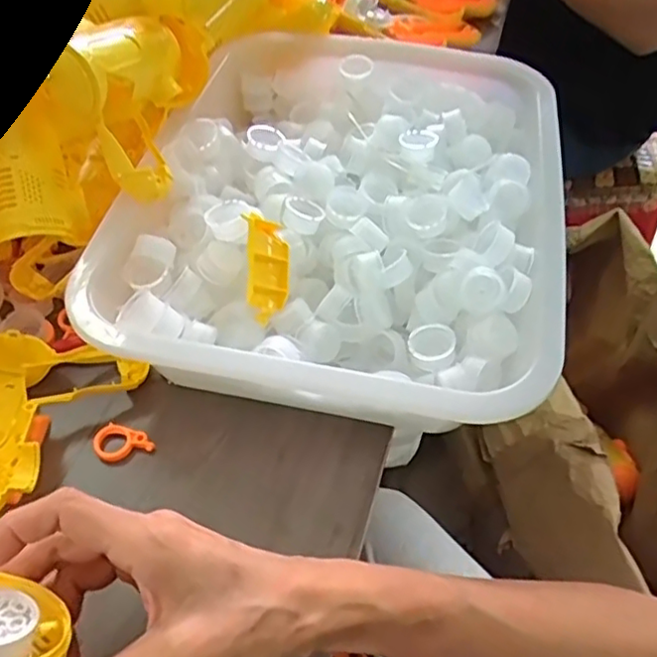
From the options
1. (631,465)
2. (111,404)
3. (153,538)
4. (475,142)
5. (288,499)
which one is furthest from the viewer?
(631,465)

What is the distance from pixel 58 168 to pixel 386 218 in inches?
9.47

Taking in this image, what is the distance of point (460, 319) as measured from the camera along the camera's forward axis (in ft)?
1.371

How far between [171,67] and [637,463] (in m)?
0.663

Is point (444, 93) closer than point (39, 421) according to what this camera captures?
No

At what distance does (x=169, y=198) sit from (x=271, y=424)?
0.182m

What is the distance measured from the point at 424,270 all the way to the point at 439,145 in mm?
129

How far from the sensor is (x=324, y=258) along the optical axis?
0.468 m

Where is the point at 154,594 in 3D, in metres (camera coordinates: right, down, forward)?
(-0.070, 0.107, 0.258)

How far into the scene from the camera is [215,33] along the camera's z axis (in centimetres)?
58.9

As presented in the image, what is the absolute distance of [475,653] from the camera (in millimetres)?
287

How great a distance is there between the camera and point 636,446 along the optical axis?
766 mm

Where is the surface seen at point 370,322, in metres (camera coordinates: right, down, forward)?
(0.028, -0.004, 0.429)

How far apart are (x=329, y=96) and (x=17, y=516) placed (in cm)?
43.2

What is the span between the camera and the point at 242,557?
0.914 feet

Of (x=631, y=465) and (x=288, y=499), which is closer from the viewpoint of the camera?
(x=288, y=499)

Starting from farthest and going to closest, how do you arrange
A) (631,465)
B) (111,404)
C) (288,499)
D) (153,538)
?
(631,465) → (111,404) → (288,499) → (153,538)

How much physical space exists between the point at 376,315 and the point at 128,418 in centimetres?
18.3

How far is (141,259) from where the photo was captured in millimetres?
431

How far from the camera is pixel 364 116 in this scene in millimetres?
557

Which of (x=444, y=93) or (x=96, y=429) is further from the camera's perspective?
(x=444, y=93)

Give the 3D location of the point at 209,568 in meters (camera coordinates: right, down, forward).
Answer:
(-0.049, 0.099, 0.266)

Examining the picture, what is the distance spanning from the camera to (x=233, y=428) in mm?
427
